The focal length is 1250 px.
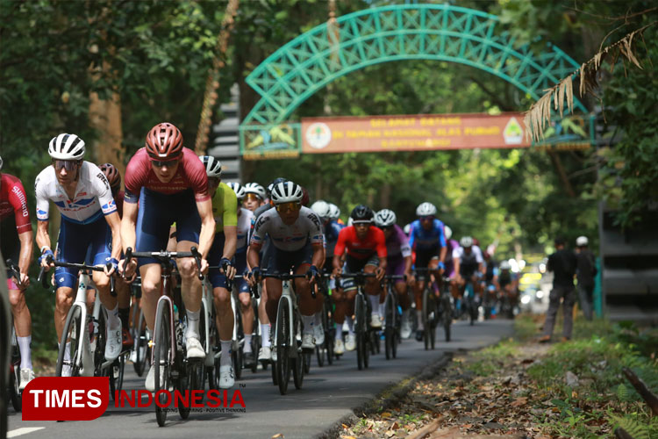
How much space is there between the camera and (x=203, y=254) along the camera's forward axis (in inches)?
353

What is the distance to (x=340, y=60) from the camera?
2853cm

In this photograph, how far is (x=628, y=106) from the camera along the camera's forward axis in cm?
1510

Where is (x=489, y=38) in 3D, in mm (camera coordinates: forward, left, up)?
(28359, -3648, 4105)

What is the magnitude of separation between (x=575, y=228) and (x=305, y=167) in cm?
883

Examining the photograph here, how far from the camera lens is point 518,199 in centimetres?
3597

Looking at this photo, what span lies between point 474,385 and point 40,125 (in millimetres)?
9089

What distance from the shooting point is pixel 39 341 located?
58.2 feet

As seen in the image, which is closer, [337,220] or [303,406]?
[303,406]

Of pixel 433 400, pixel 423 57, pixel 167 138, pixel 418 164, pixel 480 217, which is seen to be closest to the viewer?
pixel 167 138

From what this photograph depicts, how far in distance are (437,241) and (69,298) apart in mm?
10831

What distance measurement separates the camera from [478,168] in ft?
218

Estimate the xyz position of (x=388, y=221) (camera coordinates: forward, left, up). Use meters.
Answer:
(17.64, -0.83, -0.03)

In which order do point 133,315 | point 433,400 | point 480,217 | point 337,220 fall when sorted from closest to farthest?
point 433,400 < point 133,315 < point 337,220 < point 480,217

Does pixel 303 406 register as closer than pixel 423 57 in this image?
Yes

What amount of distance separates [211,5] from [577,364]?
403 inches

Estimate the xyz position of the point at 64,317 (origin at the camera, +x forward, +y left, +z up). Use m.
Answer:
(10.13, 2.14, -0.79)

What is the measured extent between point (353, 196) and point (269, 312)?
97.5 ft

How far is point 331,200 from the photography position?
41875 millimetres

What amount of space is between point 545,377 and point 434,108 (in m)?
30.3

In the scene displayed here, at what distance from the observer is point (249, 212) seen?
1427 cm

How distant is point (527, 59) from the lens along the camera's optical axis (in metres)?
28.1

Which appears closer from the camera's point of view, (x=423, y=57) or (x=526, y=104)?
(x=526, y=104)
